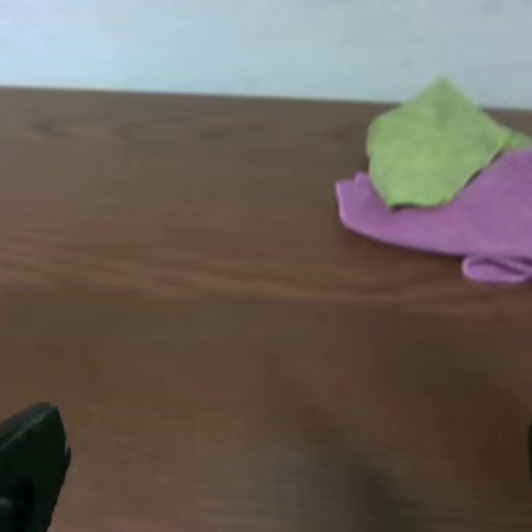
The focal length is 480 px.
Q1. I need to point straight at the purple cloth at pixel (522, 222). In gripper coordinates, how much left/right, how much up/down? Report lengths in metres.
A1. right: 0.163, then down: 0.043

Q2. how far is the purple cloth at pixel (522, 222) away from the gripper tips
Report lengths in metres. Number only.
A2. 0.300

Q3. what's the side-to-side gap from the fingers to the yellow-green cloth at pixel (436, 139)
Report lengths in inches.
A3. right: 5.2

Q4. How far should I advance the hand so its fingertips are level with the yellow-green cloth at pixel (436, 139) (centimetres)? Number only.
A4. 37.9

